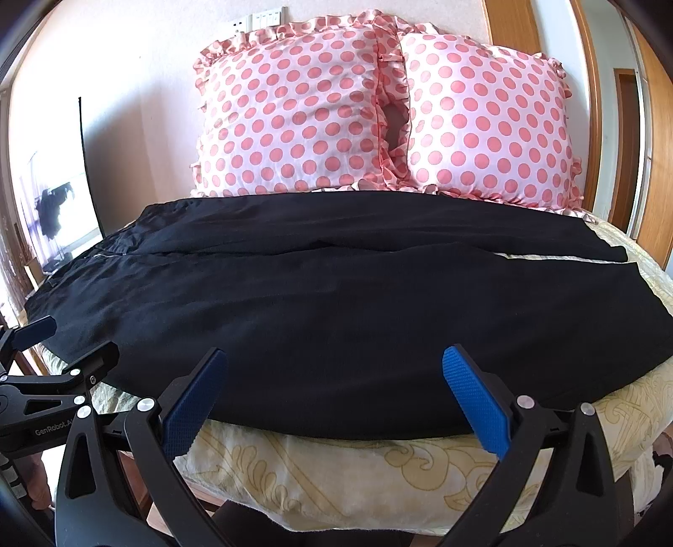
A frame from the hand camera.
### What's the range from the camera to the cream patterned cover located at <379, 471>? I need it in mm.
90 millimeters

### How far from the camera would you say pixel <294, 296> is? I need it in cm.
20.0 centimeters

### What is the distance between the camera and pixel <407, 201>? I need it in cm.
36.4 centimeters

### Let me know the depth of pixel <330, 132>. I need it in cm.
44.4 centimeters

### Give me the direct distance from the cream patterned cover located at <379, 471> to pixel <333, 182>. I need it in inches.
18.1 inches

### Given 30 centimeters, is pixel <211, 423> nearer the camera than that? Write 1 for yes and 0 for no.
1

